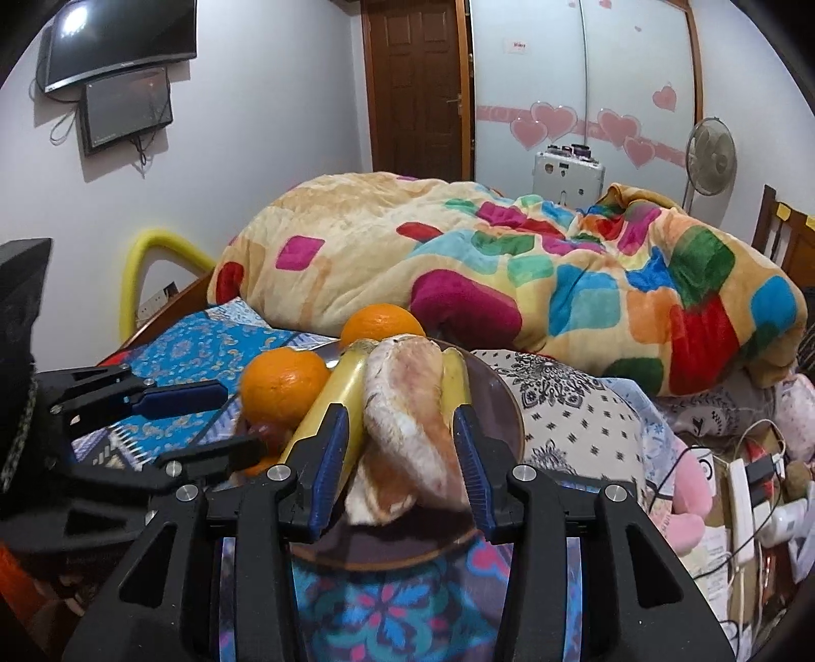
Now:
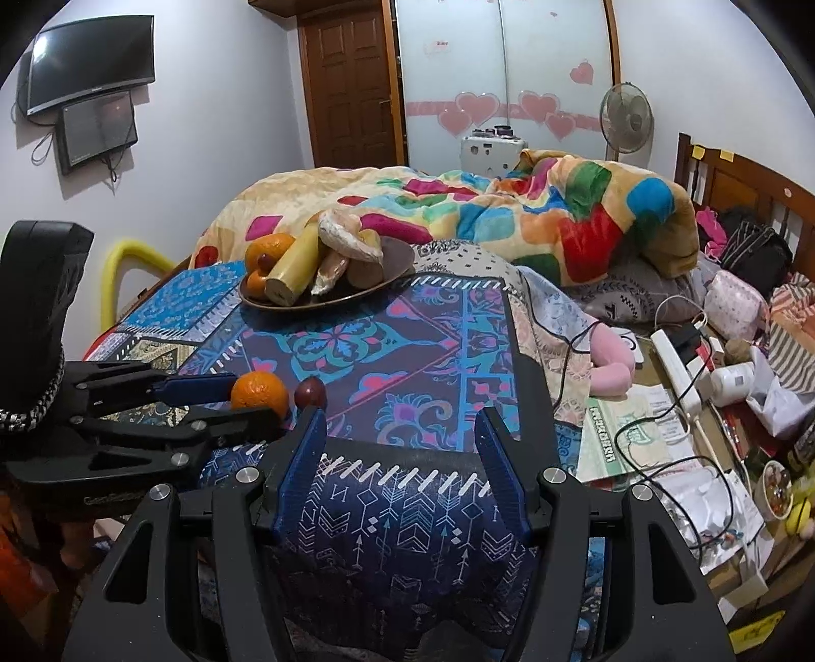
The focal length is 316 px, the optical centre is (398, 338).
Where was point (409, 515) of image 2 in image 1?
out of view
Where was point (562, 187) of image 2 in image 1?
[667, 251]
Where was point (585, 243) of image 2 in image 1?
[694, 346]
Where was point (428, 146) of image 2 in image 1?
[497, 155]
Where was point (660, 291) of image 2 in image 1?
[748, 405]
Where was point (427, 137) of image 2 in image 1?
[497, 145]
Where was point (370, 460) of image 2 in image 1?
out of view
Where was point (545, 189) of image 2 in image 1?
[645, 247]
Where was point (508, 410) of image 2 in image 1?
out of view
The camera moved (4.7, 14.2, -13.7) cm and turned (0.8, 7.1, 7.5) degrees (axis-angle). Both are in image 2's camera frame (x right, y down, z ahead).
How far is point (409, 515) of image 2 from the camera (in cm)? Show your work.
Match in image 1: out of view, so can't triangulate
Estimated depth ≈ 13.5 cm
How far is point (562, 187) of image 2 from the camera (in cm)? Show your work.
Match in image 1: (667, 251)
Lens distortion: too large to triangulate
Estimated depth ≈ 63.9 cm
